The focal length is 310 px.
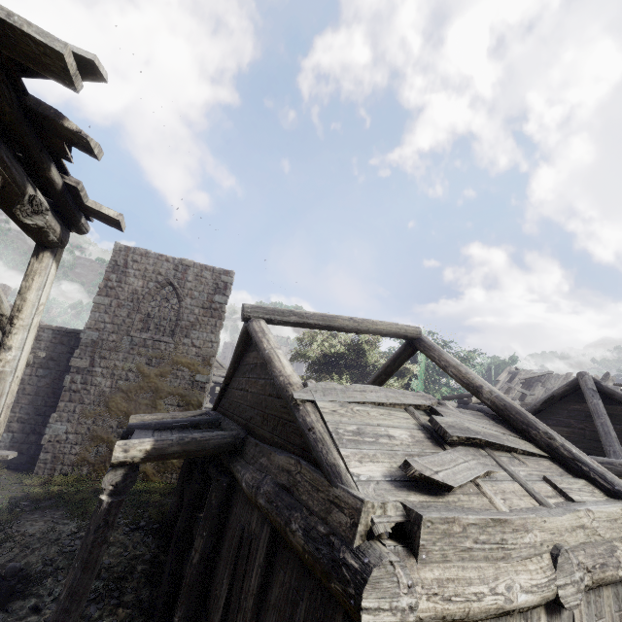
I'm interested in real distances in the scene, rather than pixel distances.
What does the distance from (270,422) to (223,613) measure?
2747mm

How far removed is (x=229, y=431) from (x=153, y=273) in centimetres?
1180

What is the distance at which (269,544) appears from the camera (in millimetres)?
4023

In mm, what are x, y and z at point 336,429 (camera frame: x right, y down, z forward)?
(331, 1517, 3994)

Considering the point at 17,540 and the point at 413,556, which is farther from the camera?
the point at 17,540

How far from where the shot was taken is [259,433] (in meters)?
5.89

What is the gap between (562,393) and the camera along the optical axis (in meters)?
13.3

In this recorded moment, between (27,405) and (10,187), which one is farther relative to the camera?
(27,405)

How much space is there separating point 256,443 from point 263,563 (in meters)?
2.03

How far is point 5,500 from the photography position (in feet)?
34.5

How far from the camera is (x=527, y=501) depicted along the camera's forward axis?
13.0 feet

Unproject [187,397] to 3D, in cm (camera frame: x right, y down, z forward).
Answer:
(-602, 422, 1510)

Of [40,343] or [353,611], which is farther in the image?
[40,343]

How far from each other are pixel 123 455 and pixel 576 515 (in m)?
7.00

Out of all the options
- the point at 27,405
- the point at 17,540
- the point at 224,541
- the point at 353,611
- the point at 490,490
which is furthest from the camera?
the point at 27,405

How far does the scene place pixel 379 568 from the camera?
2543 mm

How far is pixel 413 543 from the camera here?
114 inches

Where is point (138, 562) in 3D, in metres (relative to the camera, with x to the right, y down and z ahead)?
(-4.75, 6.92, 8.56)

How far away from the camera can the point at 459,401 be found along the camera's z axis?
84.2 ft

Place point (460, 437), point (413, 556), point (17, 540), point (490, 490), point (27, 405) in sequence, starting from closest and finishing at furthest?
point (413, 556), point (490, 490), point (460, 437), point (17, 540), point (27, 405)

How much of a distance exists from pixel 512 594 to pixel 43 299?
311 inches

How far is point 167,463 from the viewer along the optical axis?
1423 cm

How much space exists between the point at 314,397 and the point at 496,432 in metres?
3.30
